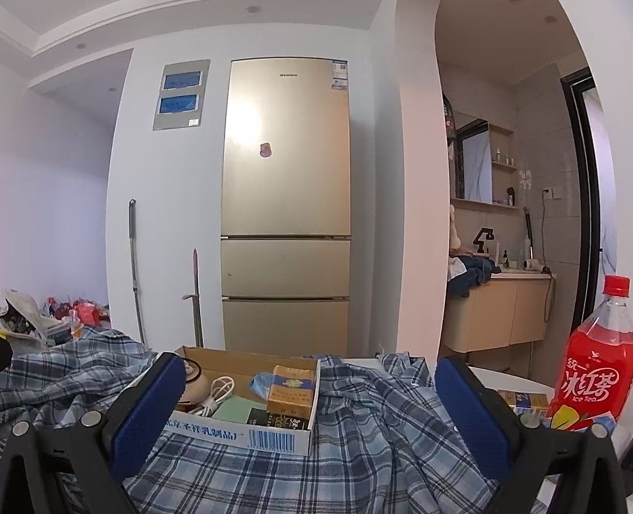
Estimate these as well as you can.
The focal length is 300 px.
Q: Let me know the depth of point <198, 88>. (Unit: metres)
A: 1.570 m
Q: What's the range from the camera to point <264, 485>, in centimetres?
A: 22.0 cm
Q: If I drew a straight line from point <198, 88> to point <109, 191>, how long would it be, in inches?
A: 34.6 in
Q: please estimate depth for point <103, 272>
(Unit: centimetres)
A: 298.0 cm
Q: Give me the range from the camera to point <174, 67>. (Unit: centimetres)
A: 153.7 cm
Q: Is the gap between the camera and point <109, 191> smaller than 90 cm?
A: no
